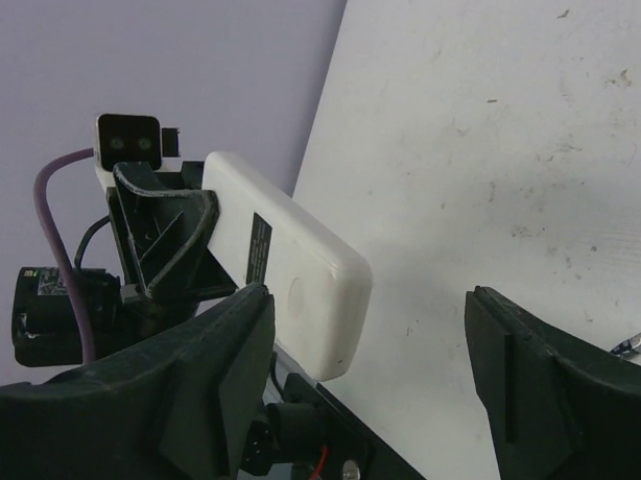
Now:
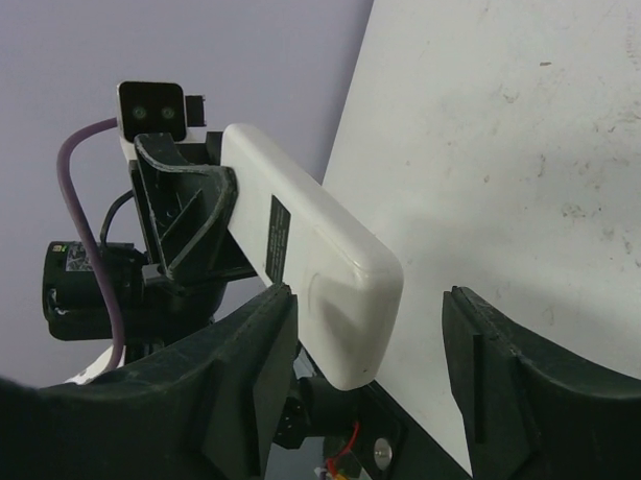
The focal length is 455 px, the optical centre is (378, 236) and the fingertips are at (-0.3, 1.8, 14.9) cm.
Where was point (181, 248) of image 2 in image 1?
[161, 267]
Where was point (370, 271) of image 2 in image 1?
[346, 271]
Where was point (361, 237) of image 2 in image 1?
[338, 246]
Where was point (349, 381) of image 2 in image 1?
[325, 372]
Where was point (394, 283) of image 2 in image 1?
[367, 283]
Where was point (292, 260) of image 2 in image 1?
[273, 269]
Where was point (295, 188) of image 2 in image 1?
[277, 205]
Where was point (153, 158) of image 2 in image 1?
[133, 184]
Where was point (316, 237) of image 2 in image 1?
[297, 246]
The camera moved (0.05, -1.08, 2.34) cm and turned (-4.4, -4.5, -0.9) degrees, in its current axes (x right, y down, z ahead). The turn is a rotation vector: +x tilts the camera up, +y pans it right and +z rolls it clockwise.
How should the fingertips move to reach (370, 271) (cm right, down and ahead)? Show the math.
Match in image 1: (346, 271)
Lens distortion: small
Corrected for the turn = (346, 271) rotated by (4.4, 4.5, 0.9) degrees = (382, 236)
Disparity in y = 236 - 271 = -35 px
Pixels from centre = 236 - 236 = 0 px
Depth = (focal length * move down - pixels from centre * move ahead) / disparity = (455 * (-1.08) - 0 * 2.34) / (-35) = (-491.4 - 0) / (-35) = -491.4 / (-35) = 14.0 cm
Right of the camera = (x - centre x) * depth / focal length = (370 - 378) * 14.0 / 455 = -0.2 cm
Down from the camera = (y - centre y) * depth / focal length = (271 - 236) * 14.0 / 455 = 1.1 cm
Offset = (right, down, depth) - fingertips = (-0.2, 1.1, 14.0) - (-0.3, 1.8, 14.9) = (0.1, -0.7, -0.9) cm
Between the fingers? maybe
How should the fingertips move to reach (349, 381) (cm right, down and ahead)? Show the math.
Match in image 1: (325, 372)
Lens distortion: small
Corrected for the turn = (325, 372) rotated by (4.4, 4.5, 0.9) degrees = (360, 333)
Disparity in y = 333 - 381 = -48 px
Pixels from centre = 333 - 236 = 97 px
Depth = (focal length * move down - pixels from centre * move ahead) / disparity = (455 * (-1.08) - 97 * 2.34) / (-48) = (-491.4 - 226.98) / (-48) = -718.38 / (-48) = 15.0 cm
Right of the camera = (x - centre x) * depth / focal length = (349 - 378) * 15.0 / 455 = -1.0 cm
Down from the camera = (y - centre y) * depth / focal length = (381 - 236) * 15.0 / 455 = 4.8 cm
Offset = (right, down, depth) - fingertips = (-1.0, 4.8, 15.0) - (-0.3, 1.8, 14.9) = (-0.7, 3.0, 0.1) cm
Between the fingers? no
